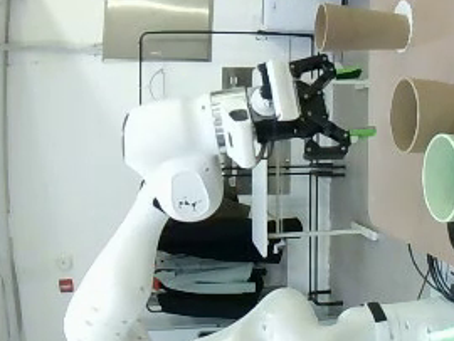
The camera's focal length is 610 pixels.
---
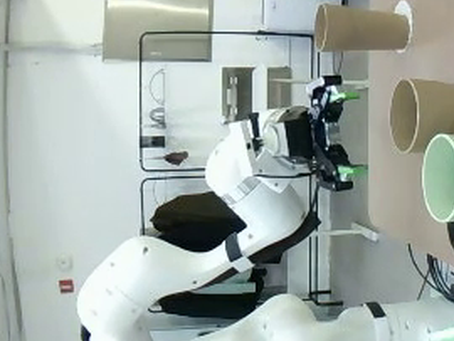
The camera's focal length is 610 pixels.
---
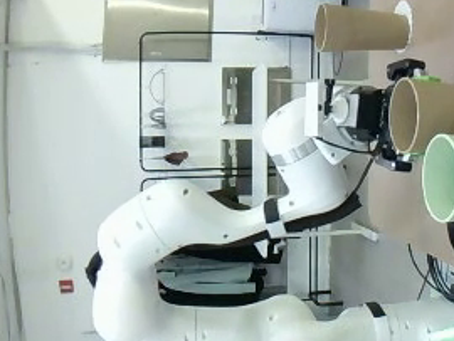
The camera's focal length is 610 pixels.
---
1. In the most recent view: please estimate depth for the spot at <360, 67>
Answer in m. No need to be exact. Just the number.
3.8
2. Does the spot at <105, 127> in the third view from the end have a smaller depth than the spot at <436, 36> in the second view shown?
no
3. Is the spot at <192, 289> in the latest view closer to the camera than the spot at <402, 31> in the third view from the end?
no
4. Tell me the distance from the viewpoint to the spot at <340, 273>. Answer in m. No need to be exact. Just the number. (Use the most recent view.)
4.3
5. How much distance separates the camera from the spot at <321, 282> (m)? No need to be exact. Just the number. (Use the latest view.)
4.4
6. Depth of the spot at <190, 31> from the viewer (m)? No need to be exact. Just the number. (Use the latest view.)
4.4
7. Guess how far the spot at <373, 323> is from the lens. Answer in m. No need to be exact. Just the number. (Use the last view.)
1.1
